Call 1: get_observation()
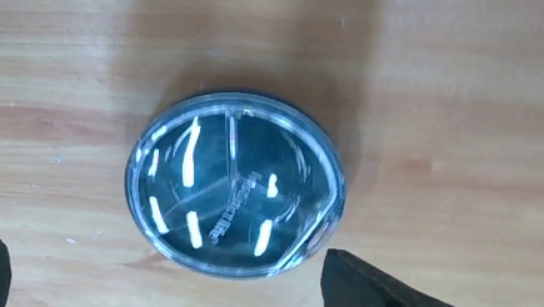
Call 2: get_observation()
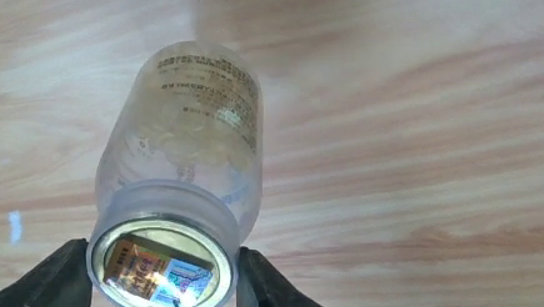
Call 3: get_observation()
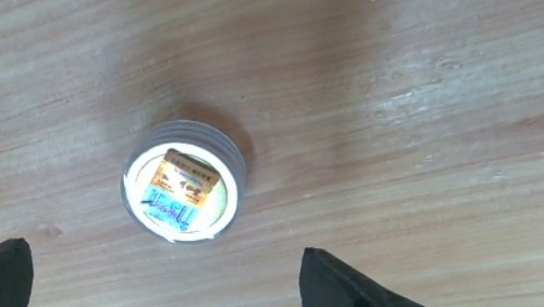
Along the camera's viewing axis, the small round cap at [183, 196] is 167 mm out.
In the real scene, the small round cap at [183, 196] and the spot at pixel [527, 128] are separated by 104 mm, point to point.
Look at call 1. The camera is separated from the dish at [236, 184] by 180 mm.
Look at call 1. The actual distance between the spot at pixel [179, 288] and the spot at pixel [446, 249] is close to 109 mm.
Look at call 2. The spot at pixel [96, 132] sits 276 mm from the camera.
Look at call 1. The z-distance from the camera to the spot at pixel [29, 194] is 205 mm.
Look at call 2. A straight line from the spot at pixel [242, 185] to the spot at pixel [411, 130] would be 124 mm long.
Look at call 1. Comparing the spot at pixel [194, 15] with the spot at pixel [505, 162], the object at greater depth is the spot at pixel [505, 162].
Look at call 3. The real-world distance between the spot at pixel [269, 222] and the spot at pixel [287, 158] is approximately 26 mm.
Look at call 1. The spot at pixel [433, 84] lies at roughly 183 mm from the camera.
